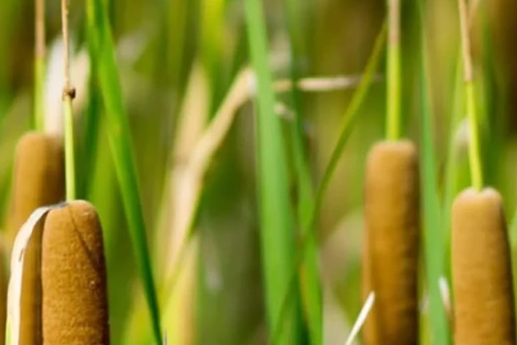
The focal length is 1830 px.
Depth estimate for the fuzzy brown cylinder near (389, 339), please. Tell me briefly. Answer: Close to 74.2 cm.
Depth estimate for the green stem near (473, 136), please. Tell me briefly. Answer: Close to 70.3 cm.
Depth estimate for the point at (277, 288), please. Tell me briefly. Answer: Close to 75.6 cm.
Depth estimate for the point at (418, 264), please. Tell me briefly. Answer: Close to 75.0 cm.
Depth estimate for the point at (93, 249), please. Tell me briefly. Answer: Close to 61.5 cm.
